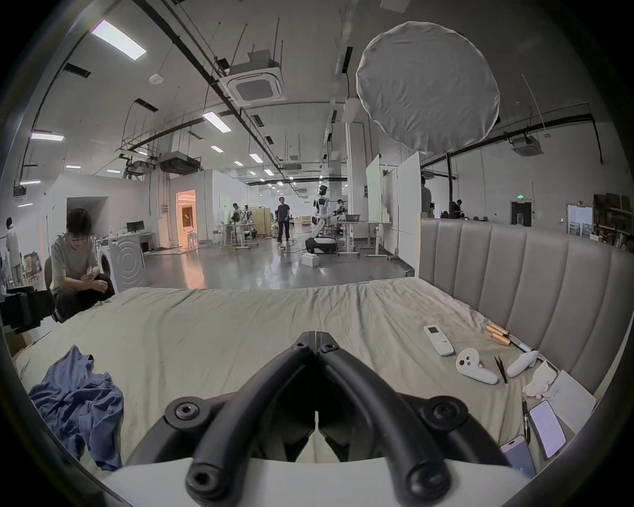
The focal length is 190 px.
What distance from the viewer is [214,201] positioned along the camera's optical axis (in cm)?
610.6

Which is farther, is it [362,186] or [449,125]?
[362,186]

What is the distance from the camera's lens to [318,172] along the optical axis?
7111 mm

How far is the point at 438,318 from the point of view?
565mm

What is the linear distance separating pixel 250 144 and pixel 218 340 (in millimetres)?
7485

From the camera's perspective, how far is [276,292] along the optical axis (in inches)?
35.53

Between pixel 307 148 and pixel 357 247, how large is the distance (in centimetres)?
494.4

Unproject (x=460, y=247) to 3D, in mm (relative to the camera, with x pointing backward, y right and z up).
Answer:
(-637, 599, 27)

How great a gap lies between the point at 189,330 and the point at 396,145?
24.083 feet

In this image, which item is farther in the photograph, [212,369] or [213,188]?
[213,188]

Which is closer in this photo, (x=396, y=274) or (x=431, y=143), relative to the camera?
(x=431, y=143)

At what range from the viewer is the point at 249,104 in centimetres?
273.8

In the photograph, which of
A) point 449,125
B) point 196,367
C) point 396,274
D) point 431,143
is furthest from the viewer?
point 396,274

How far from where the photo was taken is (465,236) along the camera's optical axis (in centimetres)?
60.9

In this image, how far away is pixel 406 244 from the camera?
9.476ft

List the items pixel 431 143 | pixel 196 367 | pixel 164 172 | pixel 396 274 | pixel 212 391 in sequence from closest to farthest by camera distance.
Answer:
pixel 212 391 → pixel 196 367 → pixel 431 143 → pixel 396 274 → pixel 164 172

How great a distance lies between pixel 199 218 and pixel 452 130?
24.580ft

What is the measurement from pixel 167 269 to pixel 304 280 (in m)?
3.22

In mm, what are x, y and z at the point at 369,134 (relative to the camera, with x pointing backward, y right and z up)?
(-5217, 1737, 3946)

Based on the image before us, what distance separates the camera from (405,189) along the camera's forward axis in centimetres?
275.9

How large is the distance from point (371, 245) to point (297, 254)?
2.06 m

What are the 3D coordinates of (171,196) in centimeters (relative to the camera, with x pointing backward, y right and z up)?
(-576.6, -577.6, 226.5)

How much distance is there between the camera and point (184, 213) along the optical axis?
6.16 m
